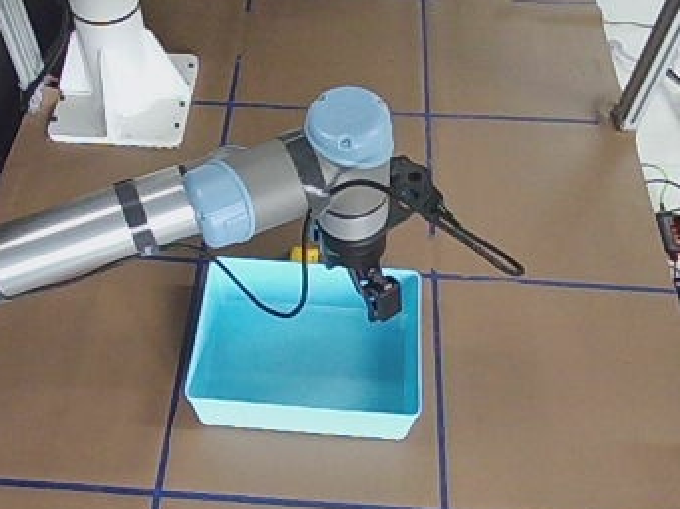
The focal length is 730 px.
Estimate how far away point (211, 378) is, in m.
1.12
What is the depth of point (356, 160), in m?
0.64
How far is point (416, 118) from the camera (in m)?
1.46
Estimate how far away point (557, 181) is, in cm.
136.4
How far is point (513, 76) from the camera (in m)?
1.53
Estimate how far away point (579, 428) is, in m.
1.08
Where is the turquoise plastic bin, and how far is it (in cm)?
(327, 368), 112.9 cm
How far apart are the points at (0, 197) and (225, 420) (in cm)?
62.5
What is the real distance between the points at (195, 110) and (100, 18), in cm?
26.1
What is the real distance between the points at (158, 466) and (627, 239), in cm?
87.8
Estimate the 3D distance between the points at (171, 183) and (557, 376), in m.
0.69
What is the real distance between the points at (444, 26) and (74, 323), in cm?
104.2
